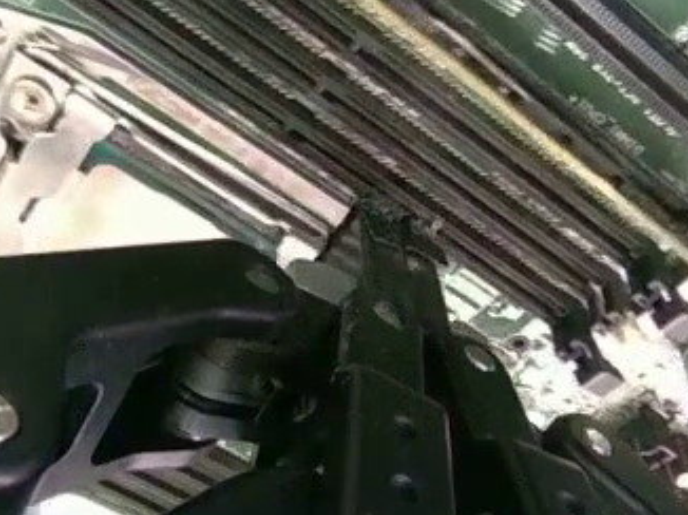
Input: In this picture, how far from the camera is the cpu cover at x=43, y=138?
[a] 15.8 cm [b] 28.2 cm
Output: a
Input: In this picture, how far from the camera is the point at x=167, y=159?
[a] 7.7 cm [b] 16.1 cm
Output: b
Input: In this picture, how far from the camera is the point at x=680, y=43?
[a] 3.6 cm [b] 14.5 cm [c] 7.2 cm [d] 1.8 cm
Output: b
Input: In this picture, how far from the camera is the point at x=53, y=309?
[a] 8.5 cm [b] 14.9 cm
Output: a
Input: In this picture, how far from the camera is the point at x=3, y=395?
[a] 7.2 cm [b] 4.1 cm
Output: a
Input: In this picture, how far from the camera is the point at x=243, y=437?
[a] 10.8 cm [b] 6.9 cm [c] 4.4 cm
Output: a
